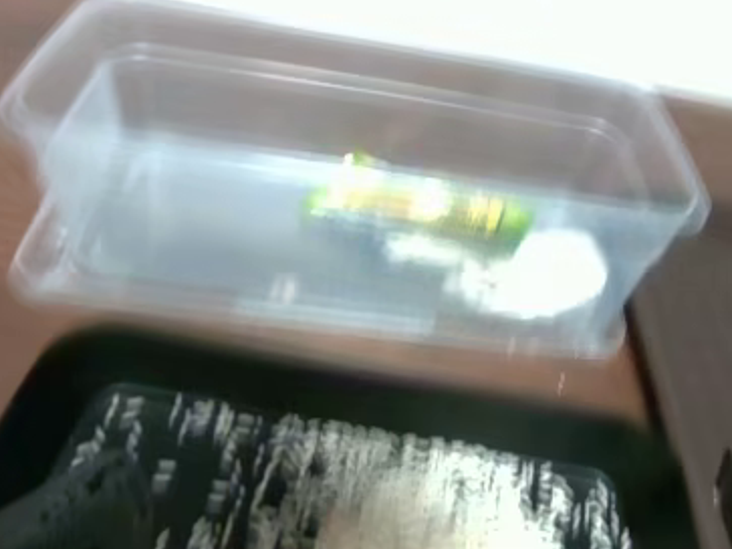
### How far is the black tray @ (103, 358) in front of your fingers, counting only the direction they point (cm)?
roughly 16.1 cm

### How far must the arm move sideways so the gripper is aligned with the black tray (cm)?
left: 14.0 cm

